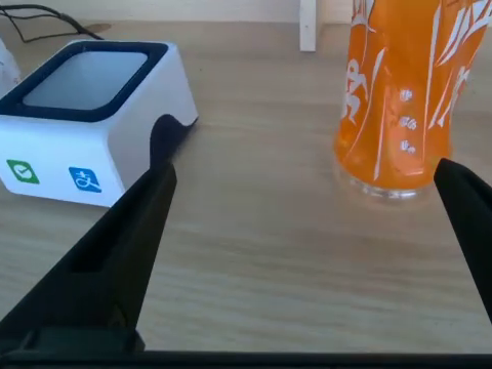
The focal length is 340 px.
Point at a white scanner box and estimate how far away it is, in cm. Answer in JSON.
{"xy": [94, 119], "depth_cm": 19.5}
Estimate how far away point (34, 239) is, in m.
0.213
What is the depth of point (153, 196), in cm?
10.0
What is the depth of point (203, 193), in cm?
23.5
